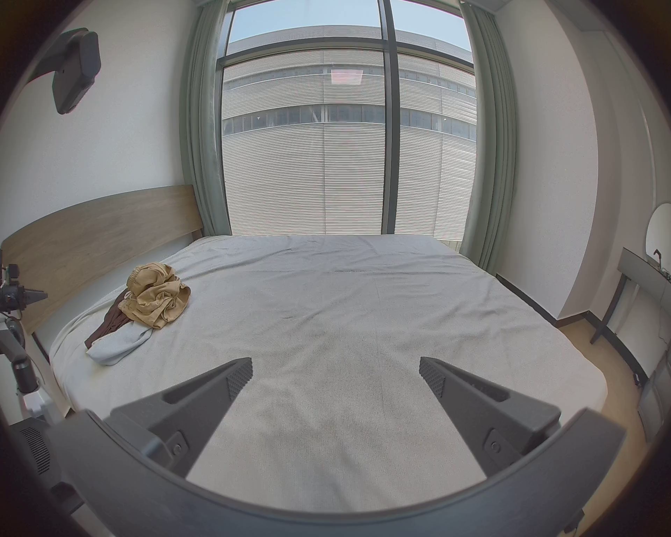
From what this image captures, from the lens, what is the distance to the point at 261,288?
25.39 inches

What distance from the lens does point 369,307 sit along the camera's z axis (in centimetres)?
54.2

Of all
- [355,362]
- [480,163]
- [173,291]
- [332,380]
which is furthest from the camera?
[480,163]

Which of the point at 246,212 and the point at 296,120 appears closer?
the point at 296,120

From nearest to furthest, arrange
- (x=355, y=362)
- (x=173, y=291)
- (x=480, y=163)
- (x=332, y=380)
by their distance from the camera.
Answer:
(x=332, y=380) → (x=355, y=362) → (x=173, y=291) → (x=480, y=163)

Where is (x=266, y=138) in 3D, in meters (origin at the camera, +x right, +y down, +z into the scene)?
(-0.560, -1.061, 1.224)

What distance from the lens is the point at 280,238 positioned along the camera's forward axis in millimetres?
1291

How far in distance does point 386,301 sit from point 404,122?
138.3 centimetres

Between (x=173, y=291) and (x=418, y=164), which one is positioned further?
(x=418, y=164)

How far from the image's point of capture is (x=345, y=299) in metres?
0.584

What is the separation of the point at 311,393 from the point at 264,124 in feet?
5.725

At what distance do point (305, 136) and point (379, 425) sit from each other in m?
1.668

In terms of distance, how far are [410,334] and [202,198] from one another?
1.696 m

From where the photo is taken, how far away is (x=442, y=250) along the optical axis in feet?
3.446

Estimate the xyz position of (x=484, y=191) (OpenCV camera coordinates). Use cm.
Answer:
(121.2, -62.6, 112.8)

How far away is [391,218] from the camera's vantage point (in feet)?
4.485

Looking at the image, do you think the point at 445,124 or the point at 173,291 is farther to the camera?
the point at 445,124

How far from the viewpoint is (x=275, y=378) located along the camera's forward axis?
1.066ft

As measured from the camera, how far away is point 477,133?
39.29 inches

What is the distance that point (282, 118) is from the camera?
1163 mm

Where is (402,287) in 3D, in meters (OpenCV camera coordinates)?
(0.253, 0.069, 0.648)

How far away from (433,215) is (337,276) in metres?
1.138

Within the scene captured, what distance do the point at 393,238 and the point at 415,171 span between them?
1.894 feet
